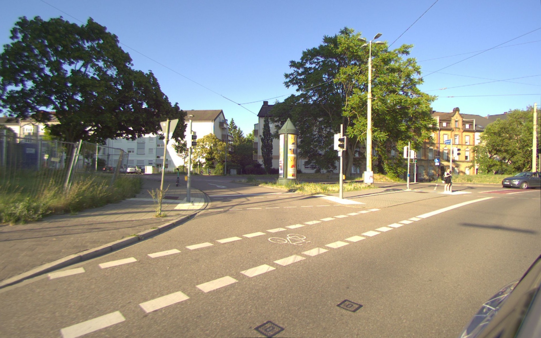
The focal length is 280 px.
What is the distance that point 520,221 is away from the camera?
810cm

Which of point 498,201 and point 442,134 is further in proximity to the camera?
point 442,134

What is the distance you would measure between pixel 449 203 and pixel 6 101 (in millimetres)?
26183

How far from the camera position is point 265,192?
16607 millimetres

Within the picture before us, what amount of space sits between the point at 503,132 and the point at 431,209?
167ft

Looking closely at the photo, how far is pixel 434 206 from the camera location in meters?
10.8

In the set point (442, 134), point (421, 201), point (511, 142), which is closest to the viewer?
point (421, 201)

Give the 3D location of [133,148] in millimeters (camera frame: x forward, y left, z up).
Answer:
(69533, 33052, 4055)

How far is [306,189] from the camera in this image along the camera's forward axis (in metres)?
16.9

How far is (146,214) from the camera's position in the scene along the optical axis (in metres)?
8.29

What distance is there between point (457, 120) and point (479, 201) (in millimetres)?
59407

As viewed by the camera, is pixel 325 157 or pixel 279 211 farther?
pixel 325 157

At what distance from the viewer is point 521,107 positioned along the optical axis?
4819 centimetres

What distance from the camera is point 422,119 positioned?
3129cm

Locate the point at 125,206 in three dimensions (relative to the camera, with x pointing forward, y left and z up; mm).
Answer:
(9590, 4849, -1324)

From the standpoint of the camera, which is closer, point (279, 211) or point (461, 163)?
point (279, 211)

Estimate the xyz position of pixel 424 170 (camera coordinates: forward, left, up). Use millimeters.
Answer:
(59531, -33455, -981)

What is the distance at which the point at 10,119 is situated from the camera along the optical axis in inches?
817

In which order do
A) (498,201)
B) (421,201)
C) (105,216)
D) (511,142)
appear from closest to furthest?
1. (105,216)
2. (421,201)
3. (498,201)
4. (511,142)

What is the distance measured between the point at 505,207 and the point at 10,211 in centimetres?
1577

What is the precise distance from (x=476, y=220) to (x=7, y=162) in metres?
15.6

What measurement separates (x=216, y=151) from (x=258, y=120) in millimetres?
10958

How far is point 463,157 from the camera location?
202 feet
